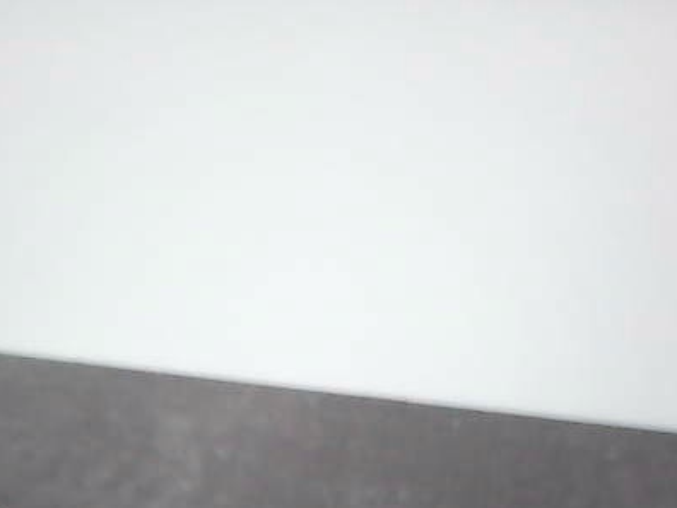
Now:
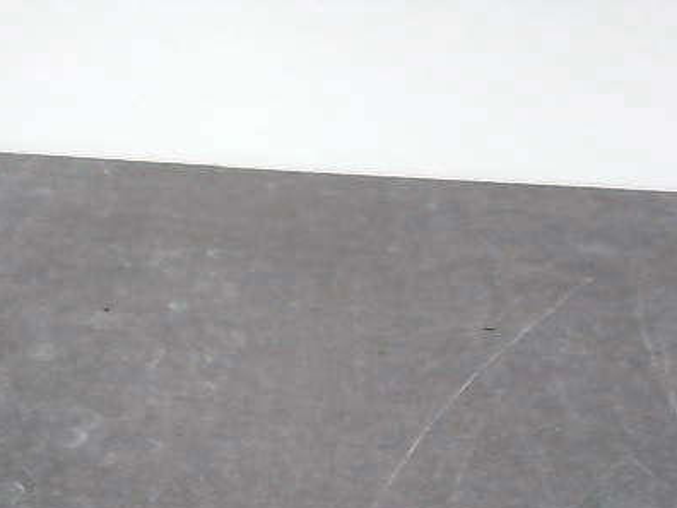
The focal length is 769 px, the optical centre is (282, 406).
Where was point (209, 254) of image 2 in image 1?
[400, 495]
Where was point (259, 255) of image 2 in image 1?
[444, 501]
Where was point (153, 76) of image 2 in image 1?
[359, 327]
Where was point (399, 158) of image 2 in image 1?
[579, 404]
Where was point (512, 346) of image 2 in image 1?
out of view
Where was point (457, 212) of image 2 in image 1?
[636, 465]
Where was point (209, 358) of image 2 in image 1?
out of view
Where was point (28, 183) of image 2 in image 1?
[247, 413]
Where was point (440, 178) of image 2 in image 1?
[619, 424]
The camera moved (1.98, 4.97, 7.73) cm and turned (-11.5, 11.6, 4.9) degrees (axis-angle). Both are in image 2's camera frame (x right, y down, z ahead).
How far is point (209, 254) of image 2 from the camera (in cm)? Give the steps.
Match in image 1: (400, 495)
Lens distortion: small
With the camera's turn undone = (400, 495) rotated by (11.5, -11.6, -4.9) degrees = (243, 336)
Parallax in y = 336 − 254 = 82 px
Pixels from centre = 336 − 406 = -70 px
Depth = (focal length × move down − pixels from centre × move ahead) ÷ parallax = (769 × 4.97 − (-70) × 7.73) ÷ 82 = (3821.93 − (-541.1)) ÷ 82 = 4363.03 ÷ 82 = 53.2 cm
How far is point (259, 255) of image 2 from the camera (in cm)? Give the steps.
Match in image 1: (444, 501)
Lens distortion: small
With the camera's turn undone = (444, 501) rotated by (11.5, -11.6, -4.9) degrees = (286, 338)
Parallax in y = 338 − 255 = 83 px
Pixels from centre = 338 − 406 = -68 px
Depth = (focal length × move down − pixels from centre × move ahead) ÷ parallax = (769 × 4.97 − (-68) × 7.73) ÷ 83 = (3821.93 − (-525.64)) ÷ 83 = 4347.57 ÷ 83 = 52.4 cm
